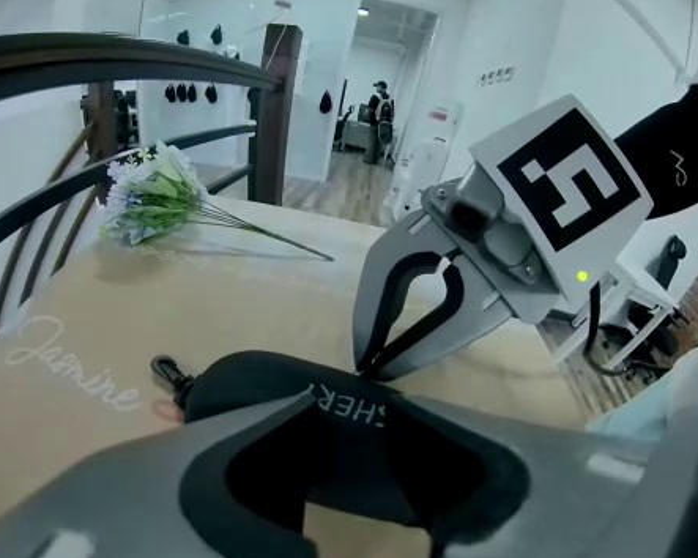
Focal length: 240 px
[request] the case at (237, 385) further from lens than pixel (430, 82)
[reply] no
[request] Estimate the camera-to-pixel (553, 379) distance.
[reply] approx. 20.7 cm
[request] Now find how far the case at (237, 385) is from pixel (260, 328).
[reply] approx. 9.1 cm
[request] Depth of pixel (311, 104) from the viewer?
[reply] approx. 251.0 cm
